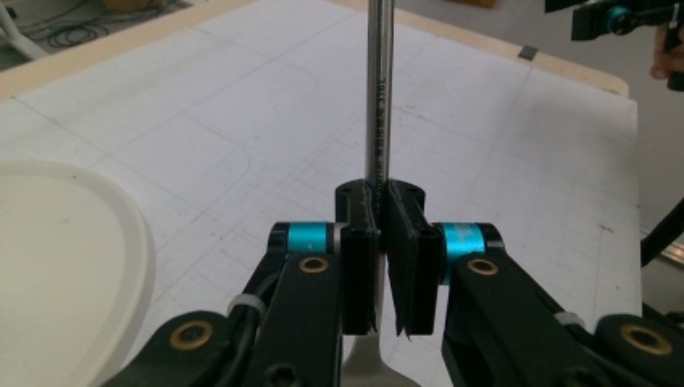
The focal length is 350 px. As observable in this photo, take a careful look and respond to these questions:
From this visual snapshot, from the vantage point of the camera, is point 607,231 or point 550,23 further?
point 550,23

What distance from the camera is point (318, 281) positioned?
0.065 metres

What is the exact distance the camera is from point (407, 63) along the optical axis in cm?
41.3

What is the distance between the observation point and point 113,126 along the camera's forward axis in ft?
0.964

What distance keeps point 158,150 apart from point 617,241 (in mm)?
357

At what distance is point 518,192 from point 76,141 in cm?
35.8

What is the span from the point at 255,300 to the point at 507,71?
0.447m

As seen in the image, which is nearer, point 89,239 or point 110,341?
point 110,341

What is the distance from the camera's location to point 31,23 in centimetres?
172.3

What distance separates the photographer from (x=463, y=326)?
69 millimetres

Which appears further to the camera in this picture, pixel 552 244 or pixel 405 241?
pixel 552 244

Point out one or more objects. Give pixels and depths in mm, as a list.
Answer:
- steel shaft (379, 104): 100 mm

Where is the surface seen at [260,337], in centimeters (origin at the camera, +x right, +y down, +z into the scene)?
(-1.2, 2.2, 5.3)

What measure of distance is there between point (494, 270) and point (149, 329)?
0.187 meters

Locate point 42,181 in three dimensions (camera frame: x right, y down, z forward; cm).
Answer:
(-20.2, -0.8, 23.4)

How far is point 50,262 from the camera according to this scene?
19.6 cm

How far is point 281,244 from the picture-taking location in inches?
3.22

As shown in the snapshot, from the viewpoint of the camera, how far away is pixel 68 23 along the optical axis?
1.753 metres
